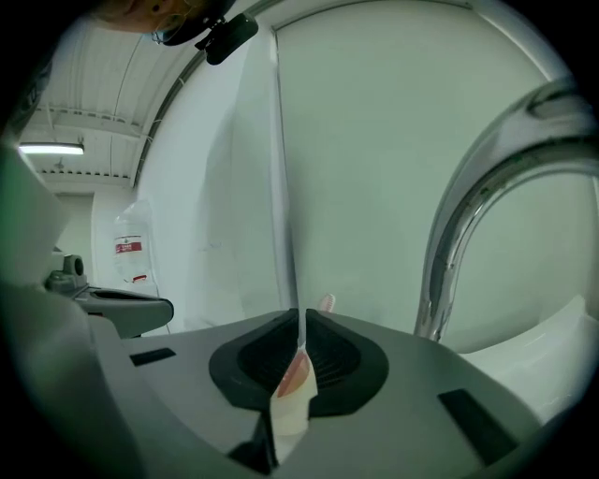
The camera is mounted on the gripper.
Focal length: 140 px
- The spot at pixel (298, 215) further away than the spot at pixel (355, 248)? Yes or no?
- Yes
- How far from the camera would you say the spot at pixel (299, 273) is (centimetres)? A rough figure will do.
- About 36 cm.
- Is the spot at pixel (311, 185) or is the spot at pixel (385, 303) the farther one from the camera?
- The spot at pixel (311, 185) is further.
